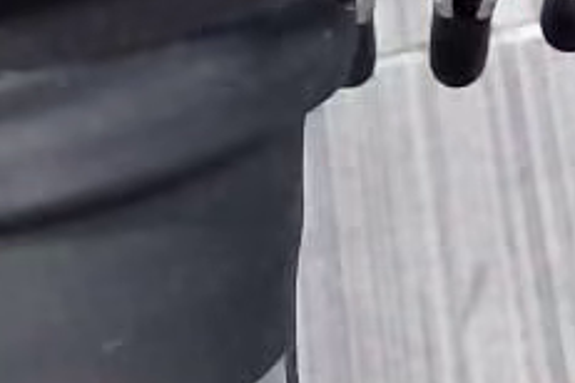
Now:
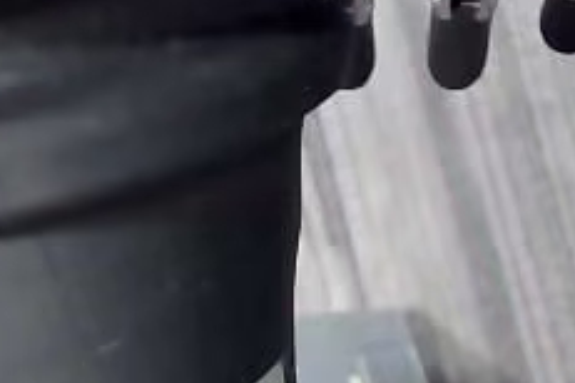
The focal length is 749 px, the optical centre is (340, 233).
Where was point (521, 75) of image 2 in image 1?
[333, 197]
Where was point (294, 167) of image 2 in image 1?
on the gripper
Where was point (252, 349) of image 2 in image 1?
on the gripper
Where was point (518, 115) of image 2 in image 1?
[323, 233]
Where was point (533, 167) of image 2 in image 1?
[328, 290]
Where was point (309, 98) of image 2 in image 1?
on the gripper
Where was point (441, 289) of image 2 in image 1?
out of view
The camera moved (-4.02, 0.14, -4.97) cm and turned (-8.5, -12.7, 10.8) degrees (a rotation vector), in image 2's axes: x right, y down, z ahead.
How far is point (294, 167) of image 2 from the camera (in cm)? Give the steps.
Match in image 1: it moves with the camera, so can't triangulate
Depth ≈ 6.4 cm
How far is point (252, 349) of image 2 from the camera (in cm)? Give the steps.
Match in image 1: it moves with the camera, so can't triangulate
Depth ≈ 6.5 cm
